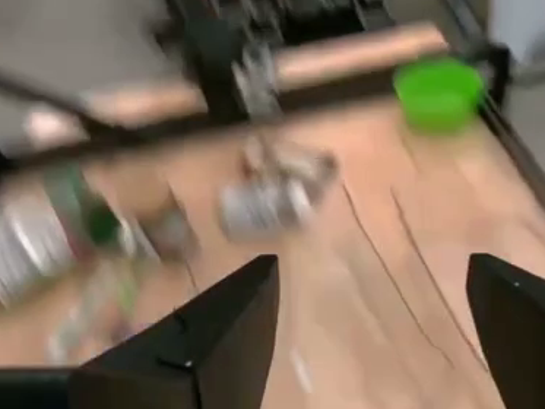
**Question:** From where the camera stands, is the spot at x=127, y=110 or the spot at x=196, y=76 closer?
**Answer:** The spot at x=196, y=76

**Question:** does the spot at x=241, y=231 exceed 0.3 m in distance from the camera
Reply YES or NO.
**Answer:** YES

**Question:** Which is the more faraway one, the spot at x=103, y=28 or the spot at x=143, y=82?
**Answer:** The spot at x=103, y=28

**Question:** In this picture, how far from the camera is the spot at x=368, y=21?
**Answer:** 2.28 m

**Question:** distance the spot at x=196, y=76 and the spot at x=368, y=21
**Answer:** 1.85 m

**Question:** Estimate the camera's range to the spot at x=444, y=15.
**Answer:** 2.45 m

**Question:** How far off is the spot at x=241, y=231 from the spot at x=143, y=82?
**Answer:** 2.10 m

